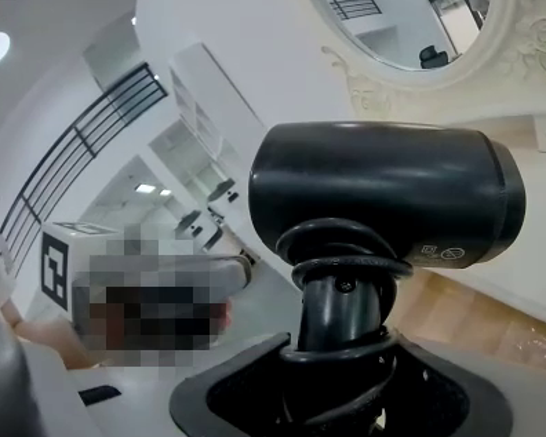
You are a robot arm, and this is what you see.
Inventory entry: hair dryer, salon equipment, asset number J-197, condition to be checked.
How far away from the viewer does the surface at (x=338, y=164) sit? The distance between the camera and the surface at (x=338, y=164) comes out to 86 mm.
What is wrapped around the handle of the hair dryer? A cord
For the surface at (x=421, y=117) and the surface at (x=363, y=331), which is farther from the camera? Looking at the surface at (x=421, y=117) and the surface at (x=363, y=331), the one further back is the surface at (x=421, y=117).
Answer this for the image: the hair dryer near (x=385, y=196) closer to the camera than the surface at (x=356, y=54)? Yes
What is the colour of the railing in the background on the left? Black
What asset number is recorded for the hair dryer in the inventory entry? The recorded asset number is J-197.
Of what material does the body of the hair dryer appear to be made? The body of the hair dryer appears to be made of plastic.
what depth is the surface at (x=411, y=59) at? The camera sees the surface at (x=411, y=59) at a depth of 408 mm.
